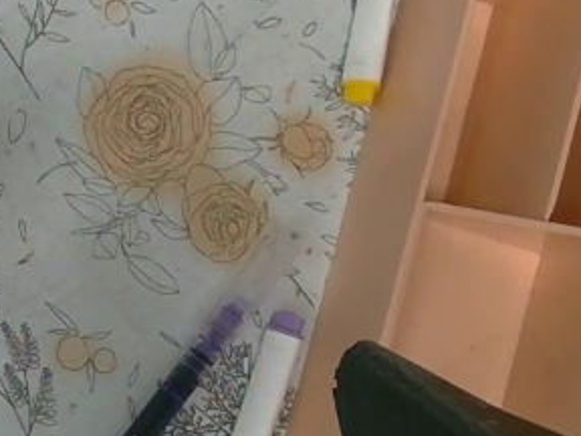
Does the spot at pixel (295, 51) appear closer to the camera than the spot at pixel (402, 414) in this picture?
no
Is the camera more than 50 centimeters away from the spot at pixel (491, 57)?
no
Tell me how far it is between the spot at pixel (402, 414) and the spot at pixel (452, 273). I need it in cm. Roughly is fine.
19 centimeters
